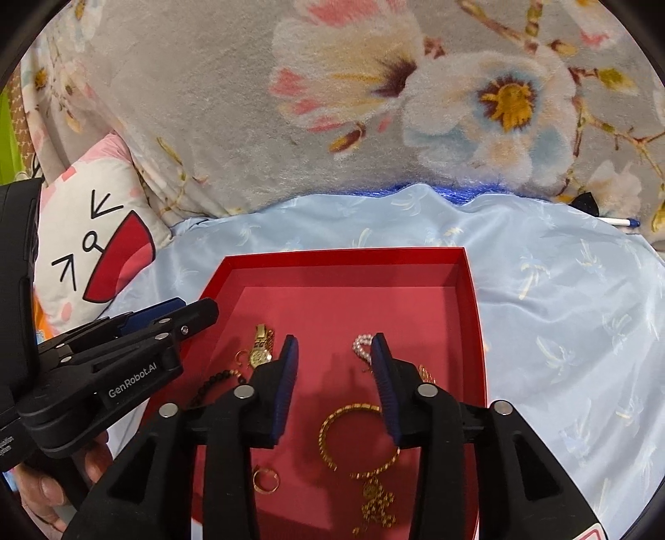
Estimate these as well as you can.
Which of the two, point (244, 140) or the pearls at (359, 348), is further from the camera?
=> Looks like point (244, 140).
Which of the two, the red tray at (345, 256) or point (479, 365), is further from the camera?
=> Looks like the red tray at (345, 256).
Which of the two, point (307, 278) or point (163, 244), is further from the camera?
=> Looks like point (163, 244).
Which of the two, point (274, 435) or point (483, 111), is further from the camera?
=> Looks like point (483, 111).
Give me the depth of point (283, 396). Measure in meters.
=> Close to 0.084 m.
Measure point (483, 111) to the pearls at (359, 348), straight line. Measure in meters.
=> Best guess: 0.273 m.
